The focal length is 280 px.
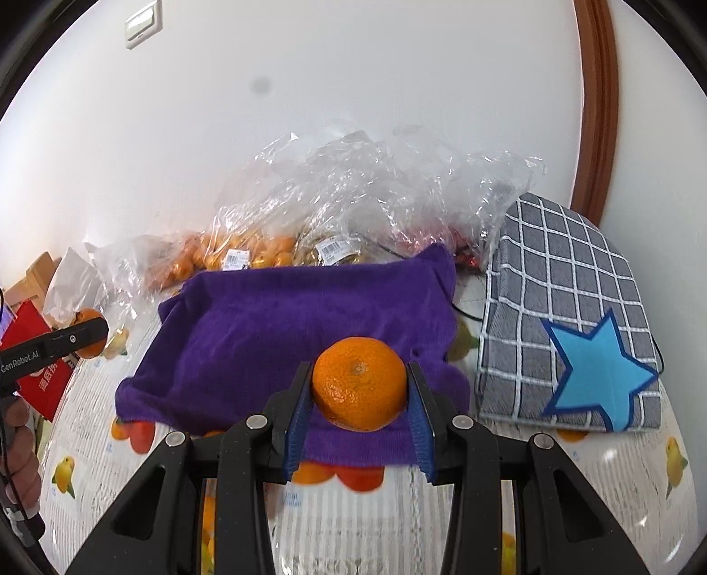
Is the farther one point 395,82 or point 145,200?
point 145,200

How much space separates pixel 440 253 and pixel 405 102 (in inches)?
9.99

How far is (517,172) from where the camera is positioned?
29.4 centimetres

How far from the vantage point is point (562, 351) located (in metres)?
0.22

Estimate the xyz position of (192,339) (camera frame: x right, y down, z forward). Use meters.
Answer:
(-0.211, 0.066, 0.313)

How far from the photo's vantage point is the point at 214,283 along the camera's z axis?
14.32 inches

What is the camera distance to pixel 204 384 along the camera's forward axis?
25.9 cm

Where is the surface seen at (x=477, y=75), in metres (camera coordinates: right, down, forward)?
(0.196, -0.344, 0.314)

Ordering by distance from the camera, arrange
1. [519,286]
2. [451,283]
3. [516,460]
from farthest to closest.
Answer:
1. [451,283]
2. [519,286]
3. [516,460]

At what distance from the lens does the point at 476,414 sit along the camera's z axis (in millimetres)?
209

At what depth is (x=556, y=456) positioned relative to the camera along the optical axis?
0.169 feet

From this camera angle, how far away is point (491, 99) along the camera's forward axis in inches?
13.28

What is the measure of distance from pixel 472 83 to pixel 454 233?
271mm

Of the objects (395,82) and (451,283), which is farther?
(395,82)

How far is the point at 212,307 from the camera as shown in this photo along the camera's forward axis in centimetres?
35.7

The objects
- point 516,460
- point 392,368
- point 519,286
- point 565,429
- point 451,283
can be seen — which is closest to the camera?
point 516,460

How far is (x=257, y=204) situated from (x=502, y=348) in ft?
1.31

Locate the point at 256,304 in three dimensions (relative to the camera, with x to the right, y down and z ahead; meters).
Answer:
(-0.129, 0.022, 0.351)

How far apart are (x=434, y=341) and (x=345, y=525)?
0.18 m

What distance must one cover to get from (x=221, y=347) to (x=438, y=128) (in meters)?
0.45

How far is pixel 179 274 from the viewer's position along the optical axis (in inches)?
16.21

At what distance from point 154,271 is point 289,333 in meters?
0.28

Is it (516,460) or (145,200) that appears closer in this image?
(516,460)
